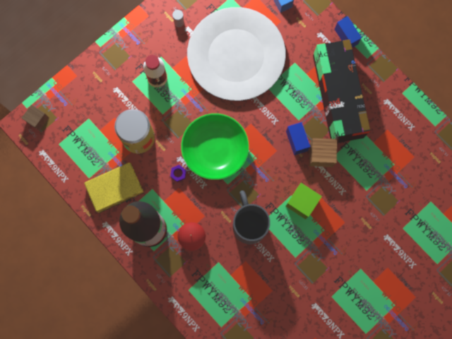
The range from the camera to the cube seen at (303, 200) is 1.37 m.
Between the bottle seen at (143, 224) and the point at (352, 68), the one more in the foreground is the bottle seen at (143, 224).
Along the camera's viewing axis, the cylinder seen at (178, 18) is 1.46 m out.
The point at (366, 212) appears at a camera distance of 1.42 m.
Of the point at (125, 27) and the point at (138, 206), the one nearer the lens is the point at (138, 206).
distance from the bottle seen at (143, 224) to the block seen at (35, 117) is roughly 0.42 m
